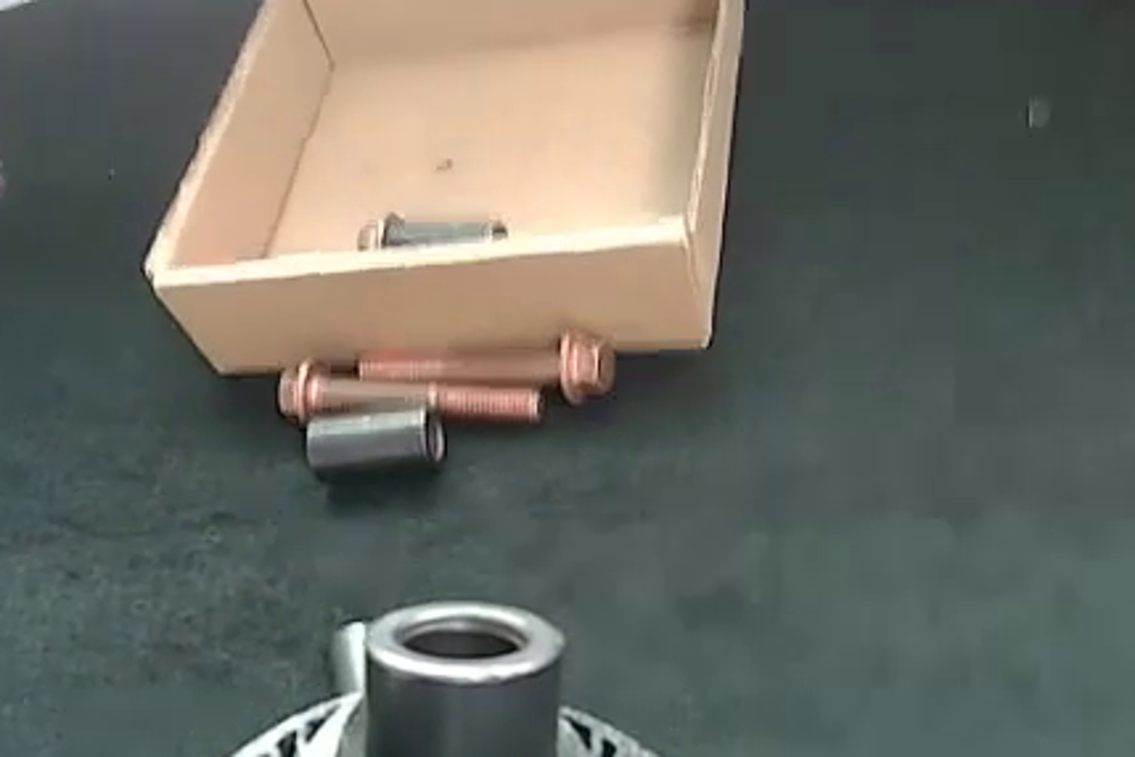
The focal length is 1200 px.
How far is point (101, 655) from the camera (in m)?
0.325
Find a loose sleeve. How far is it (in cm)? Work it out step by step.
Location: (377, 438)
Opposite edges: (304, 444), (442, 433)
Size in the image = sqrt((442 - 304)^2 + (444 - 433)^2) = 138 px
Real size ≈ 3.8 cm
Depth = focal length * real size / size in the image = 1200 * 3.8 / 138 = 33.0 cm
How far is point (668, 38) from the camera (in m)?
0.396
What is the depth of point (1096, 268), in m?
0.297
